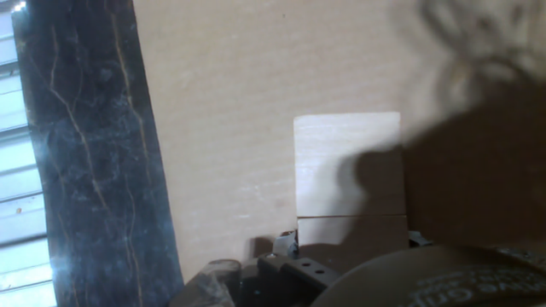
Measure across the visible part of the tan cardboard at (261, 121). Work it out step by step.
True size: about 15.3 cm
Opposite edges: (160, 140), (409, 95)
Size in pixels = sqrt((409 - 160)^2 + (140 - 95)^2) = 253 px
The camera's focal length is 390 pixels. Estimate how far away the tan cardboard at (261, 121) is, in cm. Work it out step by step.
Depth = focal length * true size / size in pixels = 390 * 15.3 / 253 = 23.6 cm
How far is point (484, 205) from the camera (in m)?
0.220
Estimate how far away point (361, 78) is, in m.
0.231
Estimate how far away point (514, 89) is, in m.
0.224
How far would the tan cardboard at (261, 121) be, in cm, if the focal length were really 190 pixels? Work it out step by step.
Depth = focal length * true size / size in pixels = 190 * 15.3 / 253 = 11.5 cm
